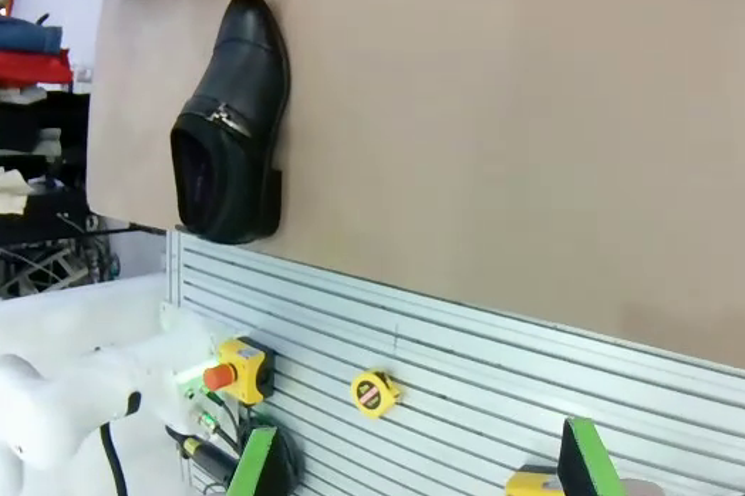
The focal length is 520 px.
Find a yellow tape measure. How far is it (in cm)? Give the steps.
Position in the image: (376, 394)
Edges: (361, 375), (386, 410)
Span in the image = √((386 - 361)² + (410 - 375)²) = 43 px
Actual span ≈ 5.5 cm
Distance from the camera = focal length × actual span / span in the image = 520 × 5.5 / 43 = 66.5 cm
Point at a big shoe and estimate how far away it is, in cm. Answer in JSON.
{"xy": [226, 127], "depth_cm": 44.8}
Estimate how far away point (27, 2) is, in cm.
352.6
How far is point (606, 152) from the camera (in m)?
0.346
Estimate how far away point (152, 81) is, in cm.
62.8
